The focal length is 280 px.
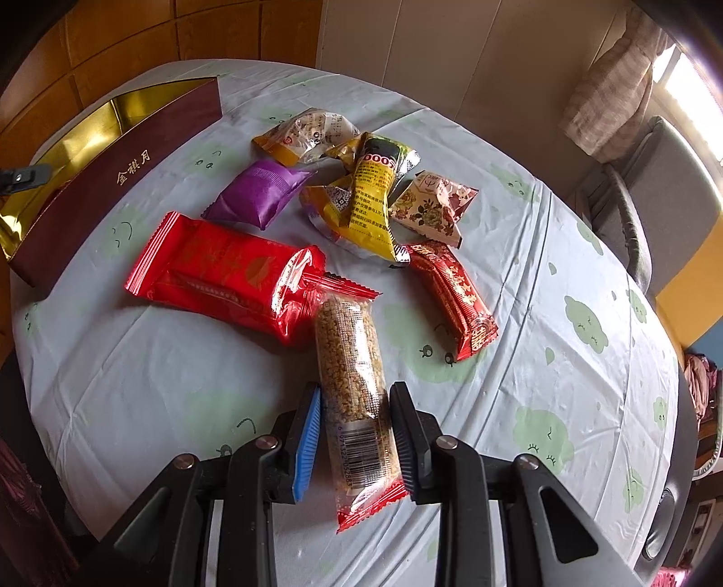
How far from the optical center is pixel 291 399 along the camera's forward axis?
129mm

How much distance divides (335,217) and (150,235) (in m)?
0.136

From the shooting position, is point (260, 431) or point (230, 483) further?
point (260, 431)

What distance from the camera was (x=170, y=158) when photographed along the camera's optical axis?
19.0 centimetres

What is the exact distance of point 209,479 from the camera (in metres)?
0.064

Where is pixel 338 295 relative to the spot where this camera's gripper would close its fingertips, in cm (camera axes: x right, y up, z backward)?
(-0.9, 4.6, -0.5)

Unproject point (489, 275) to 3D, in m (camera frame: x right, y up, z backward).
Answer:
(0.097, 0.029, -0.182)

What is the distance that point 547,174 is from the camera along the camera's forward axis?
0.846 metres

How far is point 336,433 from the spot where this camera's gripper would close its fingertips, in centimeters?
2.7

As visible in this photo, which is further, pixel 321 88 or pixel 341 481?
pixel 321 88

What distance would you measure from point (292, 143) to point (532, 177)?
286 millimetres

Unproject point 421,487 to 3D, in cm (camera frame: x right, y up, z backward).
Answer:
(1.9, -4.9, -6.6)

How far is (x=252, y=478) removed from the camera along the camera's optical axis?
0.202 feet

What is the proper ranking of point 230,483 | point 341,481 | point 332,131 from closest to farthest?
1. point 230,483
2. point 341,481
3. point 332,131

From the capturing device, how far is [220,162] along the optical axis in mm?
191

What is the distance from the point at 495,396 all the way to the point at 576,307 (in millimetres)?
134

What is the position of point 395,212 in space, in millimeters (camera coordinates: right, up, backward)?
(27, 70, -177)

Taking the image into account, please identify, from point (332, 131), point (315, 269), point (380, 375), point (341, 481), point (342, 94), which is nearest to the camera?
point (341, 481)

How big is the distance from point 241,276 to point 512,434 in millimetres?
179

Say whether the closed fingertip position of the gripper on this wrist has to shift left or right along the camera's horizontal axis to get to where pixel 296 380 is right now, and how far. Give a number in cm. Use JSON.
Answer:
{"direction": "left", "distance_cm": 3.0}

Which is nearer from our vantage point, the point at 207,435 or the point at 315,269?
the point at 207,435

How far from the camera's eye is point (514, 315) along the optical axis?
173 millimetres

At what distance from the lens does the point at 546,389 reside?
155 millimetres

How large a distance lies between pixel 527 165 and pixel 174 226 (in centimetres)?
126.5

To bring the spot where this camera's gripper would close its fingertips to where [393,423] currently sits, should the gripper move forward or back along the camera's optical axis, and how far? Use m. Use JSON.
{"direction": "back", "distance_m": 0.024}

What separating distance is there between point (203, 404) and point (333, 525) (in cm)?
8.8

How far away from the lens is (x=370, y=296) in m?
0.146
